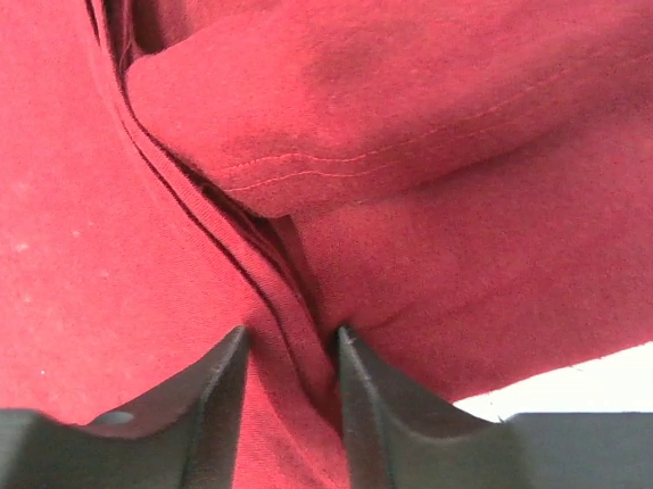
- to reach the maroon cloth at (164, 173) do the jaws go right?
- No
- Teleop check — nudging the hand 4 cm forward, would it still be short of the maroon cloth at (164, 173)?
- No
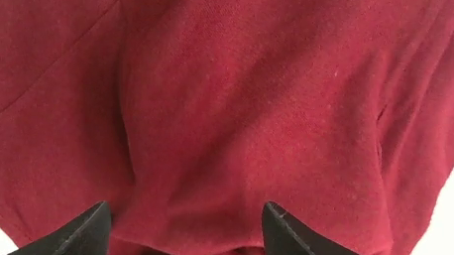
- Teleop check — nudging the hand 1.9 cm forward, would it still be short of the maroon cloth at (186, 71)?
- Yes
